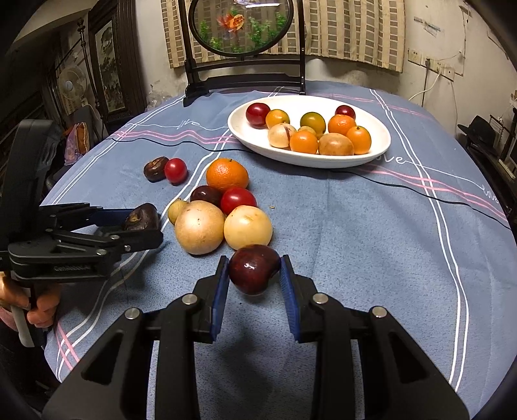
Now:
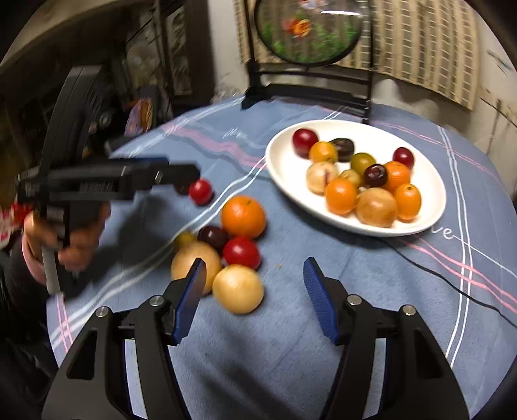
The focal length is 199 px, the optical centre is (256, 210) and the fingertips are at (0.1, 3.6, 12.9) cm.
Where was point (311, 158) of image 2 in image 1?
[267, 125]
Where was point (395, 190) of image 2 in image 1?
[346, 133]
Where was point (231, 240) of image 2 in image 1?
[225, 193]
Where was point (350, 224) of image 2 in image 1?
[321, 159]
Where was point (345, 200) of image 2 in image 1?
[310, 144]
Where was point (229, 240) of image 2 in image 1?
[223, 194]
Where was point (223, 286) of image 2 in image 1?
[235, 225]
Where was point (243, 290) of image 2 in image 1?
[257, 220]
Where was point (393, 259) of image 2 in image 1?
[363, 182]
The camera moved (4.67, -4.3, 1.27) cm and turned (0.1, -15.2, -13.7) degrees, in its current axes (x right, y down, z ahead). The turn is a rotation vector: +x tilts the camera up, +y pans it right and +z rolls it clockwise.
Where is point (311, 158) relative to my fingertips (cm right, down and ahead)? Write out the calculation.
In image 1: (267, 125)
Lens distortion: small
Without the rotation = (267, 125) rotated by (-0.1, 15.2, 13.7) degrees = (343, 132)
Disparity in x = 343 - 311 = 32 px
Pixels from centre = 343 - 256 = 87 px
Depth = (focal length * move right - pixels from centre * move ahead) / disparity = (199 * 4.67 - 87 * 1.27) / 32 = (929.33 - 110.49) / 32 = 818.84 / 32 = 25.6 cm
Right of the camera ~ 7.4 cm
Down from the camera ~ -7.2 cm
From the fingertips = (right, down, depth) - fingertips = (7.4, -7.2, 25.6) - (0.1, 3.6, 12.9) = (7.3, -10.8, 12.7) cm
Between the fingers? no
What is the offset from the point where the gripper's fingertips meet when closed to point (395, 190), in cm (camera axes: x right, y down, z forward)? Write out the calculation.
In image 1: (346, 133)
Lens distortion: too large to triangulate
Estimated depth ~ 18.8 cm
Right of the camera ~ 16.1 cm
Down from the camera ~ -2.4 cm
From the fingertips = (right, down, depth) - fingertips = (16.1, -2.4, 18.8) - (0.1, 3.6, 12.9) = (16.0, -6.0, 5.9) cm
Between the fingers? no
